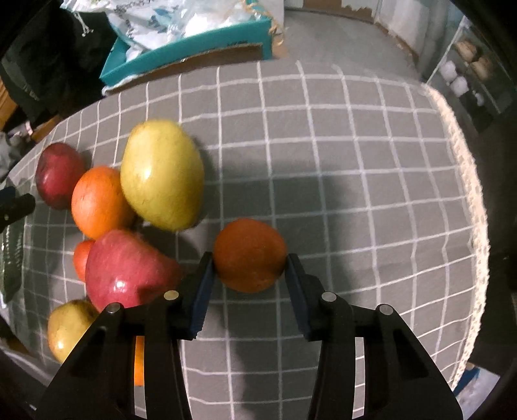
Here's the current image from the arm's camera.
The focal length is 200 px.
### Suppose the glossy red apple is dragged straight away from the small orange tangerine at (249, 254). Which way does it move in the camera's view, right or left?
left

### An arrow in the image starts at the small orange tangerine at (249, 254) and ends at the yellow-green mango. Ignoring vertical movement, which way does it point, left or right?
left

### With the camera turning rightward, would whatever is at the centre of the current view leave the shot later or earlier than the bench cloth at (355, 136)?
earlier

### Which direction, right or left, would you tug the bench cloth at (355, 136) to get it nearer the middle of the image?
left

